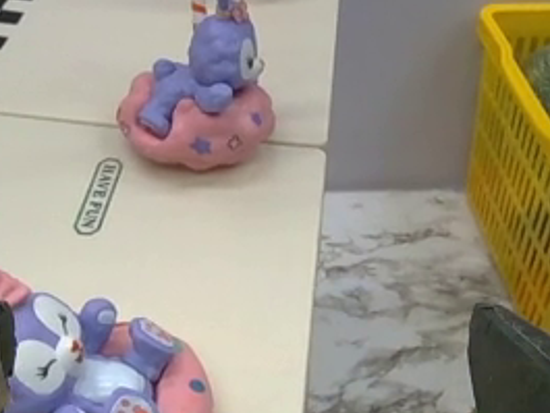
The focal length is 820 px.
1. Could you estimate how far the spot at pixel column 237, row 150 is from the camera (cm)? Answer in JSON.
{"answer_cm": 32.2}
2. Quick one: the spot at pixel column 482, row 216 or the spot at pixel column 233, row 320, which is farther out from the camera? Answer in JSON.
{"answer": "spot at pixel column 482, row 216"}
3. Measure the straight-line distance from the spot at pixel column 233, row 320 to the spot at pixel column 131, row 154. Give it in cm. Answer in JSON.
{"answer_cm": 9.9}
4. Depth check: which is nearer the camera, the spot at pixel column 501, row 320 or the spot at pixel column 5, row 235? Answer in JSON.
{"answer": "spot at pixel column 501, row 320"}
